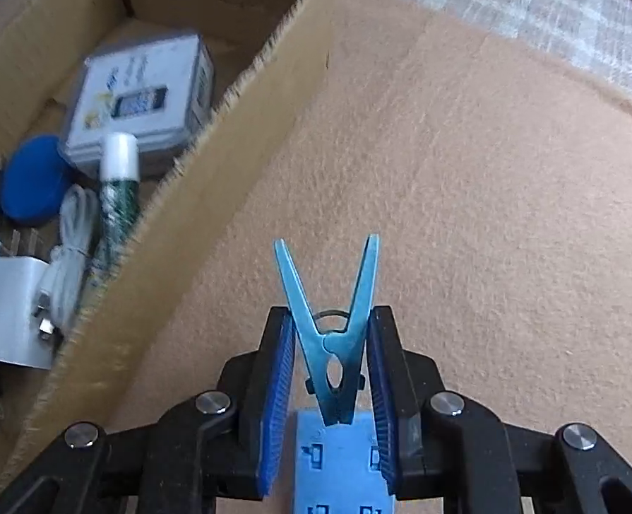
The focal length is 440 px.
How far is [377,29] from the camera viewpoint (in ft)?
0.716

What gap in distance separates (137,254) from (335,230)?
88 mm

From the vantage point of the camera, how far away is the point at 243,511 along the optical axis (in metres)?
0.151

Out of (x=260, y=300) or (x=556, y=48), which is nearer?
(x=260, y=300)

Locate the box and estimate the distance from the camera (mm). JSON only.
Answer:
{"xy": [186, 168], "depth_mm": 125}

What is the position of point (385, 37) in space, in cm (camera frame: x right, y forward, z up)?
(3.8, 21.6, 11.9)

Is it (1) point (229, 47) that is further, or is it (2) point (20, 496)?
(1) point (229, 47)

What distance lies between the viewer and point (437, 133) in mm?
194

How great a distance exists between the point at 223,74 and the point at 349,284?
0.127 metres

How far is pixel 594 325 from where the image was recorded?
6.22 inches

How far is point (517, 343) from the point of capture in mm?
161

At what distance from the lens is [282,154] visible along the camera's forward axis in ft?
0.650

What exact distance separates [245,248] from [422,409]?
12.1cm

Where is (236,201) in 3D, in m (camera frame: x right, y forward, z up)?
(-0.034, 0.181, 0.023)

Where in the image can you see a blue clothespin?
(332, 324)

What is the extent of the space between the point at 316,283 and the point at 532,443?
116mm

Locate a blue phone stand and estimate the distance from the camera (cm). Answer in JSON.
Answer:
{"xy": [342, 508], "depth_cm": 14.4}

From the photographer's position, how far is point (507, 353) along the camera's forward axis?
160 millimetres

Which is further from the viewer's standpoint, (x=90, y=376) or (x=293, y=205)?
(x=293, y=205)

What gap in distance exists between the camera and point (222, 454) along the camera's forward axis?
0.241ft
